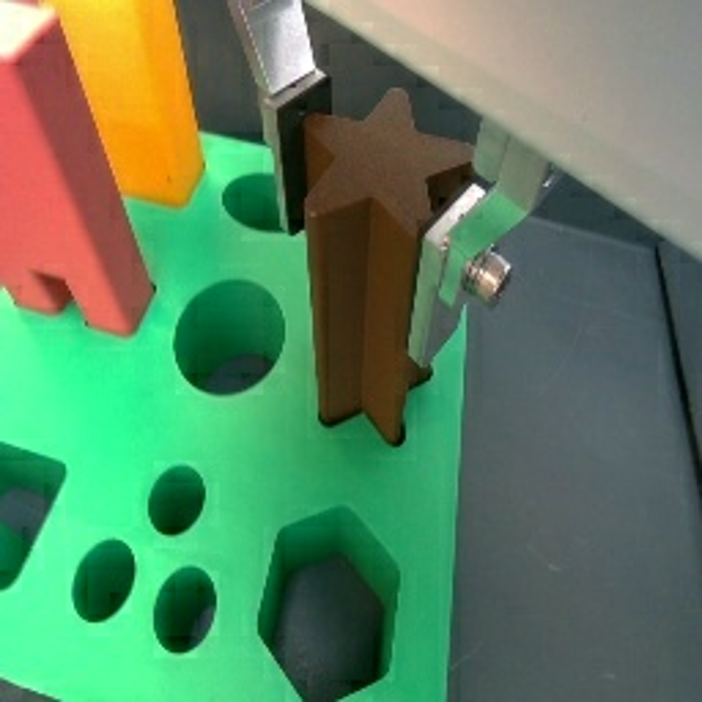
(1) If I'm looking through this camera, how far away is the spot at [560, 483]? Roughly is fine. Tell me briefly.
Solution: It's roughly 230 mm from the lens.
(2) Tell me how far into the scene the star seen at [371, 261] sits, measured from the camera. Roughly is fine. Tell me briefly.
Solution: Roughly 141 mm from the viewpoint.
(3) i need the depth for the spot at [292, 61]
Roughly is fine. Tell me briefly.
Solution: Depth: 141 mm.
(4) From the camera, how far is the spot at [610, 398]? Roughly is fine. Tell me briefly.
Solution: 255 mm.
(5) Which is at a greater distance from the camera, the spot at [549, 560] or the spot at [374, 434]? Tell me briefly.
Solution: It's the spot at [549, 560].
